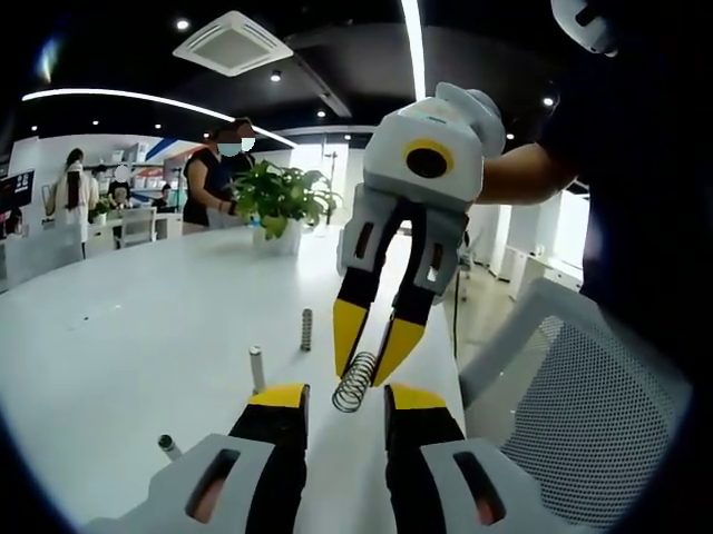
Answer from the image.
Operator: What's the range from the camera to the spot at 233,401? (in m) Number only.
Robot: 0.192
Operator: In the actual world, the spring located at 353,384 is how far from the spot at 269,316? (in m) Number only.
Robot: 0.276
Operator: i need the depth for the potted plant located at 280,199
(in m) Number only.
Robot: 0.711
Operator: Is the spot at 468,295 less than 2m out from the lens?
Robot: No
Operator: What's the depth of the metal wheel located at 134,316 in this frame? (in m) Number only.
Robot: Not in this picture
